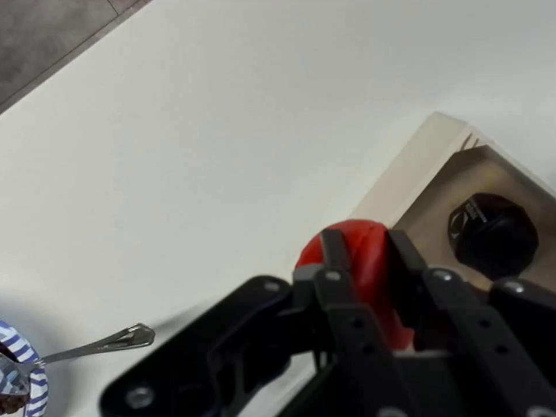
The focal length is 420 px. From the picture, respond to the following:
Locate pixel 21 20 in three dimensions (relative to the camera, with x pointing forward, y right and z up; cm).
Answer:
(118.3, -70.5, 51.8)

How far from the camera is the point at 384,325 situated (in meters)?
0.150

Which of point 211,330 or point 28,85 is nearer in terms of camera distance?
point 211,330

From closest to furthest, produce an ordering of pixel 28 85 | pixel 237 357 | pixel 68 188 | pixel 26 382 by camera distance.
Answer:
pixel 237 357
pixel 68 188
pixel 26 382
pixel 28 85

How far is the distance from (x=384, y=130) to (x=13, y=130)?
10.56 inches

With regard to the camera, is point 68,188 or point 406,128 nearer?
point 406,128

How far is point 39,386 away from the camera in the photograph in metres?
0.355

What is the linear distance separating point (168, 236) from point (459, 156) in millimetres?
228

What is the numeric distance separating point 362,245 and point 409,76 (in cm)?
18.1

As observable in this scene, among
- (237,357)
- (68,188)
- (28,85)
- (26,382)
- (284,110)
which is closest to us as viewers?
(237,357)

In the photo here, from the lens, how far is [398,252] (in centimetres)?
14.7

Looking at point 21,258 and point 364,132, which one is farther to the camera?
point 21,258

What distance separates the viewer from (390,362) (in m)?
0.084

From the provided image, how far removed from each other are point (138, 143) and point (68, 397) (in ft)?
0.824

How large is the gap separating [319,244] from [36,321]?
31.4 centimetres

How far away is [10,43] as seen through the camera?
3.939 ft

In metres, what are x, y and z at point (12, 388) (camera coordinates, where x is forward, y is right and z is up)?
(0.362, -0.224, -0.152)

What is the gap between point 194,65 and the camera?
29.4cm

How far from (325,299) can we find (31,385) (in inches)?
13.65

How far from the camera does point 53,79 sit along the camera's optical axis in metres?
0.299

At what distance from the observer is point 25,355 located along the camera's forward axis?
349 millimetres

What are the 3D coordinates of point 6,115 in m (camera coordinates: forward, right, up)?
(0.308, -0.195, 0.067)

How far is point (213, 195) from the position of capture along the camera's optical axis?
0.325m
